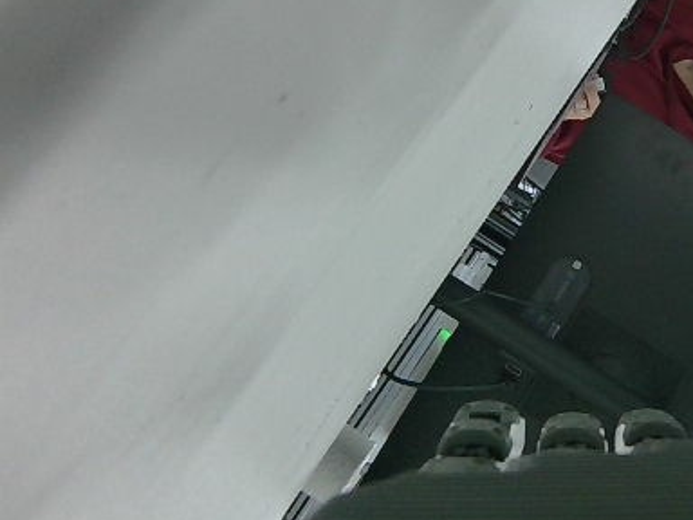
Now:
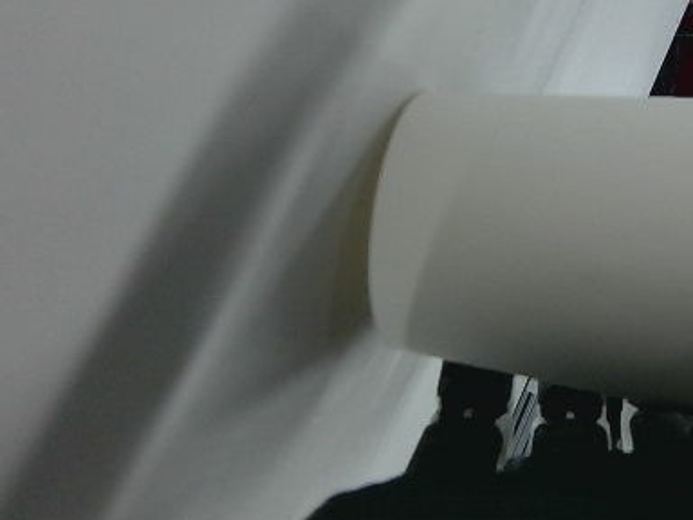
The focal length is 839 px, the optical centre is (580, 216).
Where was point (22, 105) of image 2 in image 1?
out of view
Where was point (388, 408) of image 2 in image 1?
out of view
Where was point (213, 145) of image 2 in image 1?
out of view
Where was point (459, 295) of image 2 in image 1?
out of view
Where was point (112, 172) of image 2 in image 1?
out of view
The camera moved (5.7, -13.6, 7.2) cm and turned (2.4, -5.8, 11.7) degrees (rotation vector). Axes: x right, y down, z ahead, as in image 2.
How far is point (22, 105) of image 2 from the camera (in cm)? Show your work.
Same point in image 1: out of view, so can't triangulate
Depth ≈ 7.5 cm
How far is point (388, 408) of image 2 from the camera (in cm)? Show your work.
Same point in image 1: out of view, so can't triangulate
Depth ≈ 24.2 cm
